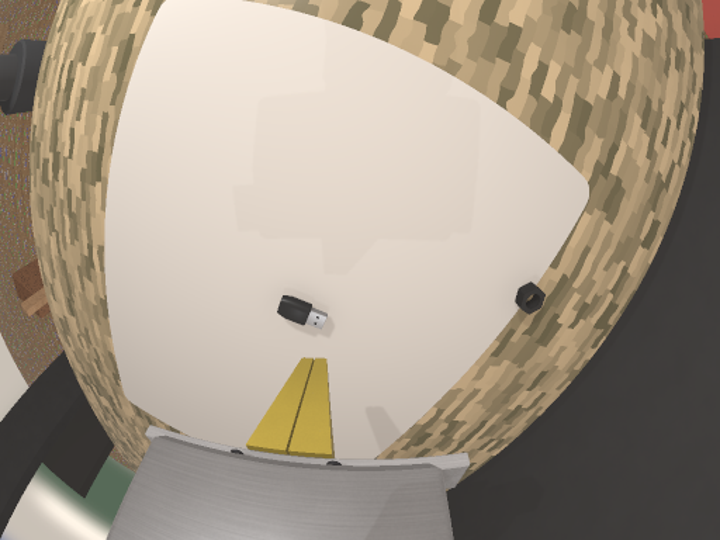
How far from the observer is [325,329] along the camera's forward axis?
0.20 meters

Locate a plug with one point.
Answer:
(301,312)

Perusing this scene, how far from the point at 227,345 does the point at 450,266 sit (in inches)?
7.29

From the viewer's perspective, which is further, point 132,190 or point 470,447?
point 470,447

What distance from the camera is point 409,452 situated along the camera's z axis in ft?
0.91

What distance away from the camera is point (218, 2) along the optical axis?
0.346 ft

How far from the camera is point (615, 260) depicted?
16.9cm

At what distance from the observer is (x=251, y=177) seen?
15.7cm

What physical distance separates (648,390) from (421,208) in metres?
0.47

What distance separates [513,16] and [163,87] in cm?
22.7

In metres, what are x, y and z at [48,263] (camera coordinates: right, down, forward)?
(-0.373, -0.008, 0.193)

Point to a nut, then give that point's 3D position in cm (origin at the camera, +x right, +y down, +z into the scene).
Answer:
[533,301], at (12.7, 2.3, 18.1)

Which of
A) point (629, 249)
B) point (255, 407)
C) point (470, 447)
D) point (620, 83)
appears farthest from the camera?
point (470, 447)

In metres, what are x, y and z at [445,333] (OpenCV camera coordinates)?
(0.063, 0.047, 0.200)

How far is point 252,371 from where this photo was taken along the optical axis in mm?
226

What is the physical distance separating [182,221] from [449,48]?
202 mm

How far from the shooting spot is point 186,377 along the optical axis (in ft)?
0.78

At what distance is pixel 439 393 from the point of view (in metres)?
0.23

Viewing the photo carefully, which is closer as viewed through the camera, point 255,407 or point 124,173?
point 124,173
